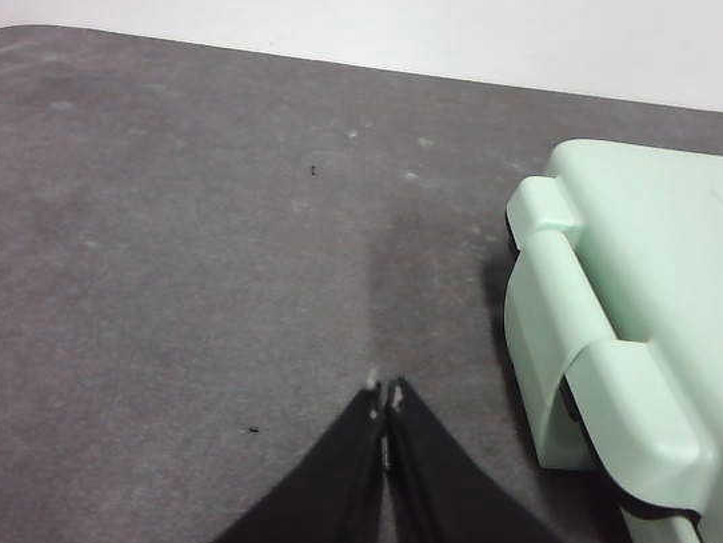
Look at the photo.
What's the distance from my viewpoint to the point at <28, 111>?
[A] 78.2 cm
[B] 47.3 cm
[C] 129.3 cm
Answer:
[B] 47.3 cm
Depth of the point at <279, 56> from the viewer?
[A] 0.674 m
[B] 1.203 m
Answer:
[A] 0.674 m
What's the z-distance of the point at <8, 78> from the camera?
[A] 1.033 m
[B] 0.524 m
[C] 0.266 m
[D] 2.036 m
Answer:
[B] 0.524 m
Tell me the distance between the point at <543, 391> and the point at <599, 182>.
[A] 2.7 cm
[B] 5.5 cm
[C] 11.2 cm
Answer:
[C] 11.2 cm
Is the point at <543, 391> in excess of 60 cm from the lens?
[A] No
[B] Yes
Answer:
[A] No
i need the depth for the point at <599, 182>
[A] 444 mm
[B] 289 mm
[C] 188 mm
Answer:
[B] 289 mm
